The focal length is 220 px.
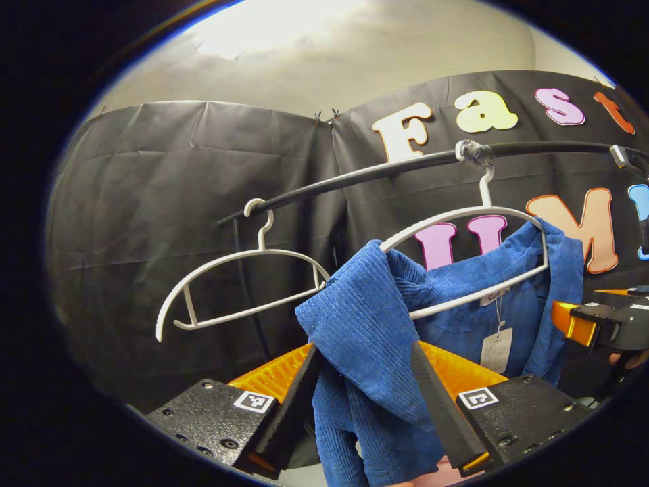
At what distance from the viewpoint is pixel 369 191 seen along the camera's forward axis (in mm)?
852

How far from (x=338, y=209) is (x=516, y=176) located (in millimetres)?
715

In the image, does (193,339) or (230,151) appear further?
(230,151)

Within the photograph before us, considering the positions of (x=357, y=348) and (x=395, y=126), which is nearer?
(x=357, y=348)

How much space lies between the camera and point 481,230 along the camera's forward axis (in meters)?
0.541

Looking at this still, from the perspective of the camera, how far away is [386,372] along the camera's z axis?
0.343 ft

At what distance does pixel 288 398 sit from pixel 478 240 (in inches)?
27.92

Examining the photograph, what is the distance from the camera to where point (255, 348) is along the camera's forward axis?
0.637m

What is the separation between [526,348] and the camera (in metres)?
0.170

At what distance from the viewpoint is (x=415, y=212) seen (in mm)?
712

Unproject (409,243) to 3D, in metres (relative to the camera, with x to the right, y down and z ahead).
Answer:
(0.302, -0.002, 0.730)

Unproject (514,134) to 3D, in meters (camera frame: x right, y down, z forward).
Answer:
(0.618, -0.438, 0.428)

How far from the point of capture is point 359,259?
5.64 inches

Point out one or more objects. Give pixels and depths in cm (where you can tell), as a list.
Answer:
- rail (404, 166): 22.0 cm
- blue garment (364, 325): 12.1 cm
- white hanger (465, 260)

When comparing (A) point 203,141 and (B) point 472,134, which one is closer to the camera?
(B) point 472,134

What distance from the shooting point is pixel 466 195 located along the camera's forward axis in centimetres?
58.2

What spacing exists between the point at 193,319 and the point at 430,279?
308 mm

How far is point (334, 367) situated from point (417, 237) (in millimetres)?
667
